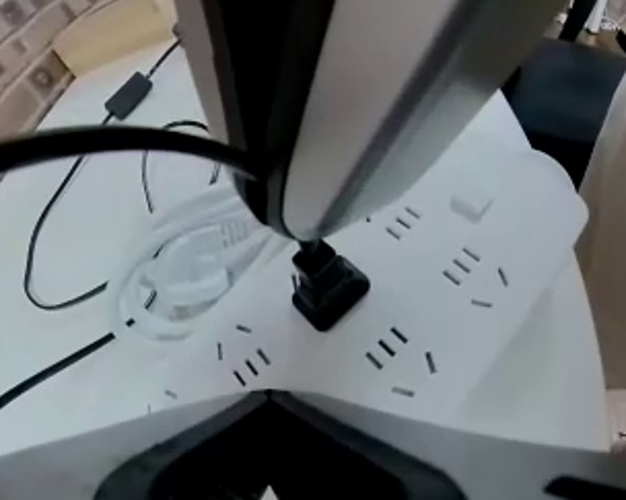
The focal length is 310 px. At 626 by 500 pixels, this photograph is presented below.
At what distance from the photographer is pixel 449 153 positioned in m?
0.140

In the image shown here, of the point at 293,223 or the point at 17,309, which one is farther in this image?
the point at 17,309

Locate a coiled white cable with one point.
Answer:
(176,278)

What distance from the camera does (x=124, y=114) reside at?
286mm

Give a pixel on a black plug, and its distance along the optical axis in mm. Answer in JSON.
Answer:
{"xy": [328, 282], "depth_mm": 104}

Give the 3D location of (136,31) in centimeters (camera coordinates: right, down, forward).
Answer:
(-26.6, -34.6, 37.8)

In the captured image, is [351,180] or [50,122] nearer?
[351,180]

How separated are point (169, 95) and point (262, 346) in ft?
0.974

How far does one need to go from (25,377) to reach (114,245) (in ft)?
0.395

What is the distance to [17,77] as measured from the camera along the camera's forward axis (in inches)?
12.54

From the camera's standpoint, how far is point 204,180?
0.212 m

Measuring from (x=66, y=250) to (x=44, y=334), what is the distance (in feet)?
0.239

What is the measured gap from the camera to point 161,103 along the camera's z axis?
11.16 inches

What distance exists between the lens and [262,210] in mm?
79

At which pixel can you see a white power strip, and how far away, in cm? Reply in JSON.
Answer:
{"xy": [445, 297], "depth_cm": 11.2}

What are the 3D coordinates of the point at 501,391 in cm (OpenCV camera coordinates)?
(6.4, 4.8, 9.4)

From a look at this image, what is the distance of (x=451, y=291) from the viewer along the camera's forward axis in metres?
0.112

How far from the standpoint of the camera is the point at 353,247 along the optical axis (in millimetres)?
129

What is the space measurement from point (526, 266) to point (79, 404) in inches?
9.43

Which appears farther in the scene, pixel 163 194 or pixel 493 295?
pixel 163 194
